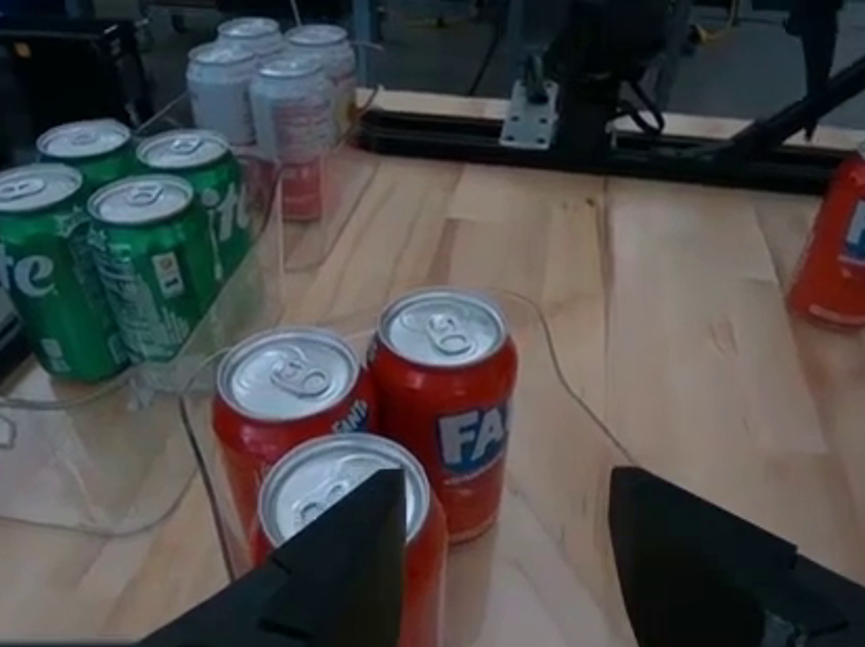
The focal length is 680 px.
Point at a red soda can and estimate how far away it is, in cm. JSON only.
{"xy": [334, 461], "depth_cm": 22.1}
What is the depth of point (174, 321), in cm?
38.8
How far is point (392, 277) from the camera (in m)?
0.539
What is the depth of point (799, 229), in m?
0.610
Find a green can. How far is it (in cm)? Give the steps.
Position in the image: (30, 197)
Edge pixels: (21, 169), (72, 378)
Apparent span = √((72 - 21)² + (378 - 169)²) = 215 px
True span ≈ 12.6 cm
Distance = focal length × true span / apparent span = 680 × 12.6 / 215 = 39.9 cm
